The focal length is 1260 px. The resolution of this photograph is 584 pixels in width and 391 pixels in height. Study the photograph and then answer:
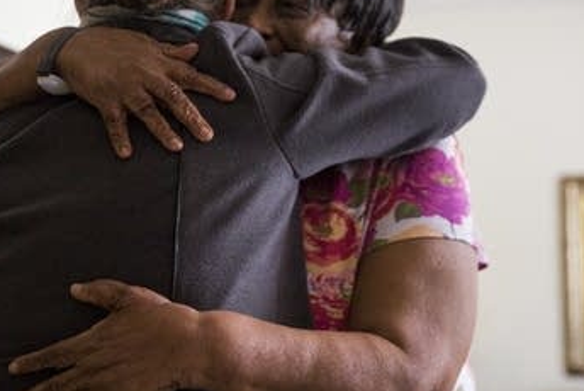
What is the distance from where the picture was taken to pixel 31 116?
3.92ft

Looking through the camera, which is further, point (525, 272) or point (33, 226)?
point (525, 272)

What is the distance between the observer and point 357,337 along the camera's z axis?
1103 mm

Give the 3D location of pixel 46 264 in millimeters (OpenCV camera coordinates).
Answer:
(-213, 60, 1097)

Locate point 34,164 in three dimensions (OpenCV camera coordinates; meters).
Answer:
(-0.23, -0.03, 1.14)

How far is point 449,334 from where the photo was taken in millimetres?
1141

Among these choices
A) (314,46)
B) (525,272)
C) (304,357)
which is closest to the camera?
(304,357)

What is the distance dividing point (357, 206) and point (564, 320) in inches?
188

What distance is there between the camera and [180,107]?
1.11 metres

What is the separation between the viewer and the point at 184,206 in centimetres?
107

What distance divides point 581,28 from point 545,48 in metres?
0.19

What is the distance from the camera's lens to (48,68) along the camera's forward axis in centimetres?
119

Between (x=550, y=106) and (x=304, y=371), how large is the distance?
16.6 ft

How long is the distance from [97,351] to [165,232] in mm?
115

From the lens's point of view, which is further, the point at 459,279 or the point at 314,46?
the point at 314,46

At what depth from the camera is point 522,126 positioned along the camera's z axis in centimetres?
599

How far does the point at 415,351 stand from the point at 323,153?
192 millimetres

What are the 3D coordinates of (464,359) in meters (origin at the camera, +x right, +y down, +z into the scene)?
(0.16, 0.15, 1.18)

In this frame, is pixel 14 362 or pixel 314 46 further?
pixel 314 46

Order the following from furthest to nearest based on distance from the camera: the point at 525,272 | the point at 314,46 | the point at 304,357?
the point at 525,272 > the point at 314,46 > the point at 304,357

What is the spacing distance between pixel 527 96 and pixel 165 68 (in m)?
5.03

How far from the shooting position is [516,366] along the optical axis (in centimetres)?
589

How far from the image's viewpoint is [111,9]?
48.5 inches
